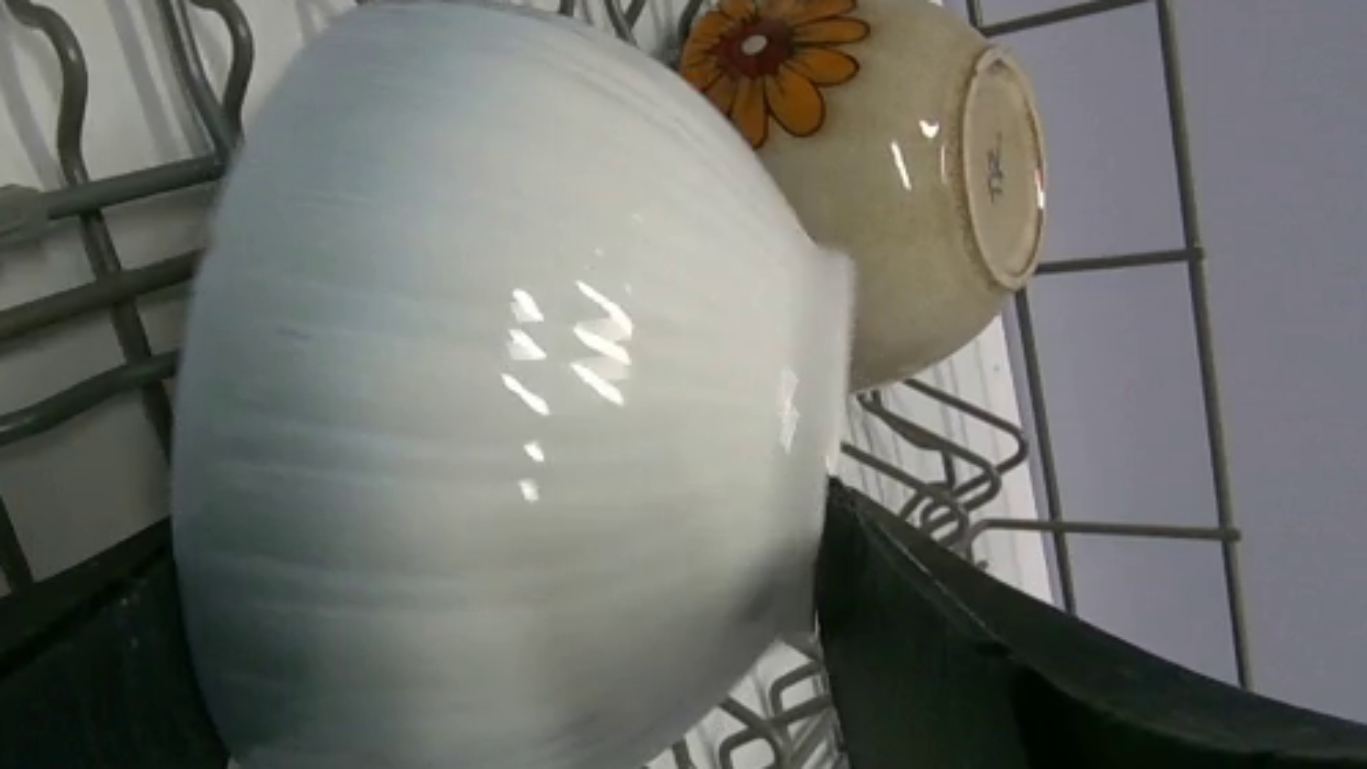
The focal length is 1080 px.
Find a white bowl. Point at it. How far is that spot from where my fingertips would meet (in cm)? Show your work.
Where the fingertips would meet: at (536, 507), depth ≈ 14.9 cm
White bowl: at (514, 366), depth ≈ 10.5 cm
Forward = object depth − fingertip depth = 10.5 − 14.9 = -4.4 cm
Right of the fingertips ≈ -0.1 cm
Down from the fingertips ≈ -1.9 cm
Straight-line distance = √(forward² + right² + down²) = √((-4.4)² + (-0.1)² + (-1.9)²) = 4.8 cm
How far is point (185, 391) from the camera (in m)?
0.110
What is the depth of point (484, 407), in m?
0.104
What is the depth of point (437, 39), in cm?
11.6
